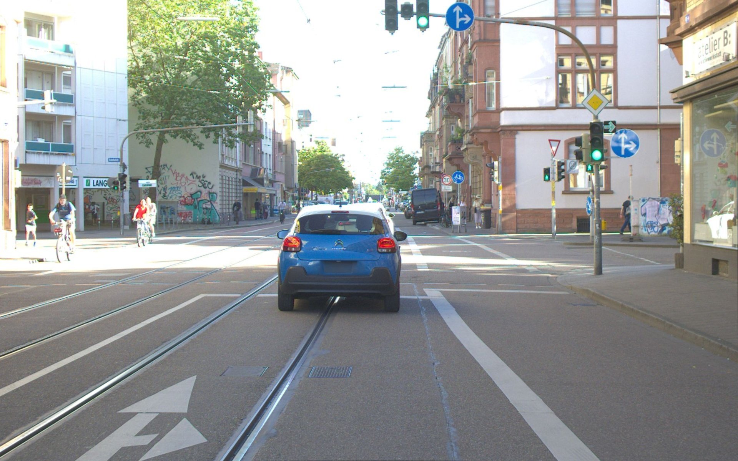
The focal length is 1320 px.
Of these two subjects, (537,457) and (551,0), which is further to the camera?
(551,0)

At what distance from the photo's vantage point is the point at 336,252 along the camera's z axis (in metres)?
17.4

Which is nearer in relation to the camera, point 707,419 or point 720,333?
point 707,419

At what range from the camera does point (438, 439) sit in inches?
332

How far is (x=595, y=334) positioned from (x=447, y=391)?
5352mm

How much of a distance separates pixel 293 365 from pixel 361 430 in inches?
142

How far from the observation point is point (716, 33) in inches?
938

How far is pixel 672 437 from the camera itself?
8644 mm

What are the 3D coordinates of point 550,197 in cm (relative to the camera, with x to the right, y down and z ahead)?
(832, -129, 5967)

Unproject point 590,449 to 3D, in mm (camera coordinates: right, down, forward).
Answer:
(1388, 1380, 8181)

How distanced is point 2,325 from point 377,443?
940cm

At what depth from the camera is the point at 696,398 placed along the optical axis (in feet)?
34.2

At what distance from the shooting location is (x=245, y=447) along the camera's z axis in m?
8.22

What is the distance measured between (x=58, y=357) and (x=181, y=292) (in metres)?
9.21

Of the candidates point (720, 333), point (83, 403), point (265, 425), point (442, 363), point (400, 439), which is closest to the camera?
point (400, 439)

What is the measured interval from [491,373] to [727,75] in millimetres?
12344

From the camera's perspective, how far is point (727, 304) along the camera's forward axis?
17.4 meters

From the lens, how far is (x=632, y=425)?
9106 millimetres

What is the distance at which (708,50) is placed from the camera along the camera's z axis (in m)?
24.0

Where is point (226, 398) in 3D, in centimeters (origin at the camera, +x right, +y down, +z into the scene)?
(-108, 132, 1016)

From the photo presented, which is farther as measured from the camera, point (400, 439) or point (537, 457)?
point (400, 439)

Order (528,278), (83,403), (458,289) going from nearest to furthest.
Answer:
(83,403), (458,289), (528,278)

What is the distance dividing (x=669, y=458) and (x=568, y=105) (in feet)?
173
